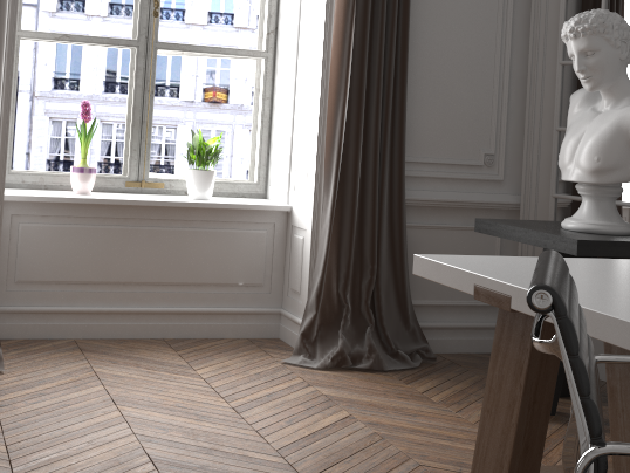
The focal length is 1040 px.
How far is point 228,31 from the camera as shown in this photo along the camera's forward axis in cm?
837

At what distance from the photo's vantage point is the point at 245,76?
844cm

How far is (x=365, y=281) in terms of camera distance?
506 cm

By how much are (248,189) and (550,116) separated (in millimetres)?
1641

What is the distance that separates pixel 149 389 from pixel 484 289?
6.44ft

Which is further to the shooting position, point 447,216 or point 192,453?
point 447,216

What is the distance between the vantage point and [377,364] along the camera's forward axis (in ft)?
16.1

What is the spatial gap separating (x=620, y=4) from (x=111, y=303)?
2860 millimetres

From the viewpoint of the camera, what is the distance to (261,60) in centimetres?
577

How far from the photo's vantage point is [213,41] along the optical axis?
8356mm

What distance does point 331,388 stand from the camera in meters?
4.56

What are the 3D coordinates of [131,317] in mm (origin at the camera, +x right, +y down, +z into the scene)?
(-910, 399, 5199)

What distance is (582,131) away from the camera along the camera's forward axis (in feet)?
14.2

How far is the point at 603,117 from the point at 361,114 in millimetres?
1192

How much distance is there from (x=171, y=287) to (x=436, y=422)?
66.2 inches

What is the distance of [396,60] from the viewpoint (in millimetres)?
5086

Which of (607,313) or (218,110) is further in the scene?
(218,110)

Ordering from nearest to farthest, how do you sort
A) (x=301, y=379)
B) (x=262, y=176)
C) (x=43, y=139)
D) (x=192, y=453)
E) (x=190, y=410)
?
(x=192, y=453), (x=190, y=410), (x=301, y=379), (x=262, y=176), (x=43, y=139)

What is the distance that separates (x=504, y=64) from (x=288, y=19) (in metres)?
1.16

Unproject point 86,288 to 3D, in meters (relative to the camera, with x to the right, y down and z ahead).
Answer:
(-1.12, 0.25, 5.11)

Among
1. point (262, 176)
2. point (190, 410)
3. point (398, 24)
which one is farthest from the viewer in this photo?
point (262, 176)

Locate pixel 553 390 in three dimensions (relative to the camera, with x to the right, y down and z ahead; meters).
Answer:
(0.61, 0.39, 2.77)
